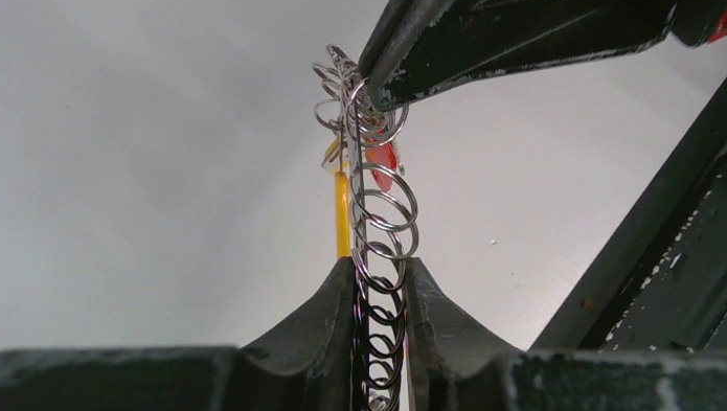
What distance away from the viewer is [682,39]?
11.5cm

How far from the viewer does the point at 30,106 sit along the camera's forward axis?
1.271ft

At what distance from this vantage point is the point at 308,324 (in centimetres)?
8.9

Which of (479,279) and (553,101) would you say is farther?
(553,101)

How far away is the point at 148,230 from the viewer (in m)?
0.359

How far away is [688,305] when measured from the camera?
0.330 meters

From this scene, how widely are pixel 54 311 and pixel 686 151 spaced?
0.524 meters

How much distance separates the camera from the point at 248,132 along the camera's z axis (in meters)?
0.377

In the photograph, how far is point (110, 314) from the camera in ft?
1.126

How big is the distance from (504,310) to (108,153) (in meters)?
0.339

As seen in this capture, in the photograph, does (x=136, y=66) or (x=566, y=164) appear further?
(x=136, y=66)

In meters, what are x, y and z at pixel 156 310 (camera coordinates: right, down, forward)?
(-0.154, 0.079, 0.343)

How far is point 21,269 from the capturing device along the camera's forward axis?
0.353 meters

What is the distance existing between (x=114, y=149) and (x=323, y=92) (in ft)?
0.577

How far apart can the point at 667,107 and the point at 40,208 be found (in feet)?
1.721

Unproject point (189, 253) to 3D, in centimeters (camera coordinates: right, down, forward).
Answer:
(-13.3, 3.7, 35.3)

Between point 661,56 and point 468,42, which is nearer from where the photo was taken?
point 468,42
